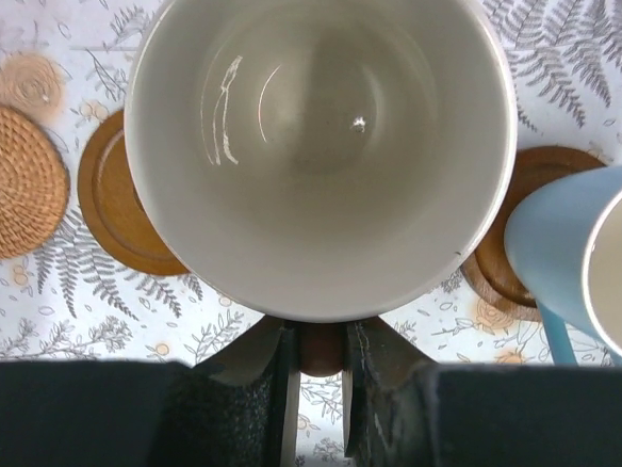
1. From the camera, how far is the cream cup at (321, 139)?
13.0 centimeters
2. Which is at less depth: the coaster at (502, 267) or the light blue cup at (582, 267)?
the light blue cup
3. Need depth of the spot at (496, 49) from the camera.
7.9 centimeters
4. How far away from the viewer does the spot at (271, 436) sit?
6.0 centimeters
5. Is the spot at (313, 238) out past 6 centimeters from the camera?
yes
